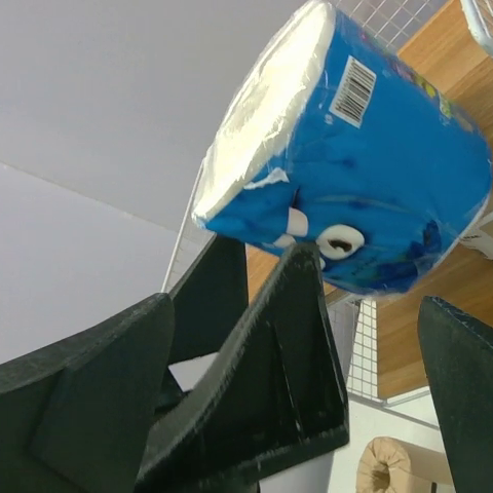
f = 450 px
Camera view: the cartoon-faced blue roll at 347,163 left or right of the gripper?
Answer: Right.
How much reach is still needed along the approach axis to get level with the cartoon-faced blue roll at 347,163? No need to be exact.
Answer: 0.05 metres.
